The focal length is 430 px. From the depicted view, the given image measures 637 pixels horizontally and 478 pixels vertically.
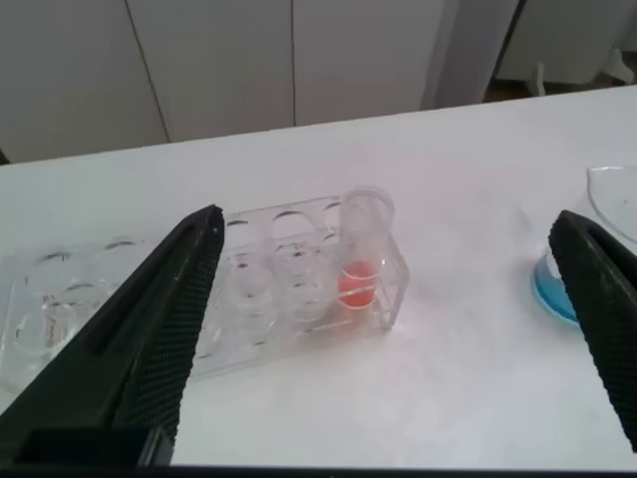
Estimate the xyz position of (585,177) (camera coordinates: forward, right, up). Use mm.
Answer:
(425, 278, 64)

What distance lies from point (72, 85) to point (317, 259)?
3.438ft

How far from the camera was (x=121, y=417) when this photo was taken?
69 mm

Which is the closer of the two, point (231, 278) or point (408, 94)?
point (231, 278)

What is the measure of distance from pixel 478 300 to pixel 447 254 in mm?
49

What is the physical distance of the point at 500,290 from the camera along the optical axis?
1.120ft

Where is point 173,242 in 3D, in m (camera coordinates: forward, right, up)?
(0.102, -0.033, -0.001)

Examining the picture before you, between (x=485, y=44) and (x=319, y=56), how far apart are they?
491mm

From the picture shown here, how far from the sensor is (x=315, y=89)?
1.26m

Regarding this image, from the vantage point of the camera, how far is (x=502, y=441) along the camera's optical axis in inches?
10.68

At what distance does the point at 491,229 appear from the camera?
381 mm

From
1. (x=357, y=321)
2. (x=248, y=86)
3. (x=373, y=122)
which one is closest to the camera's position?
(x=357, y=321)

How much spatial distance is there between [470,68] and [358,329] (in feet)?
3.96

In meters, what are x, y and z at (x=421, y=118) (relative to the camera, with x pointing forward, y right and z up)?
(0.475, 0.117, 0.135)

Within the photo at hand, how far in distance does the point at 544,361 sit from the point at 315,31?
1.05 metres

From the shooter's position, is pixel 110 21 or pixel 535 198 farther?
pixel 110 21

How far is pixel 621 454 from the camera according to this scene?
0.27m

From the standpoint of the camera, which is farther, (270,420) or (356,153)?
(356,153)

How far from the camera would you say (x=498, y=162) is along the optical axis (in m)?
0.44

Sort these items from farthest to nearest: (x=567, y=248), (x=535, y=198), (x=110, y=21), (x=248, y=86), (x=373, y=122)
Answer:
(x=248, y=86) → (x=110, y=21) → (x=373, y=122) → (x=535, y=198) → (x=567, y=248)

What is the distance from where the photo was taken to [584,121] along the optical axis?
0.48 m

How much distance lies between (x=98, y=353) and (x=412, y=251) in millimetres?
312

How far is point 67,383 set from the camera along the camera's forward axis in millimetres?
71
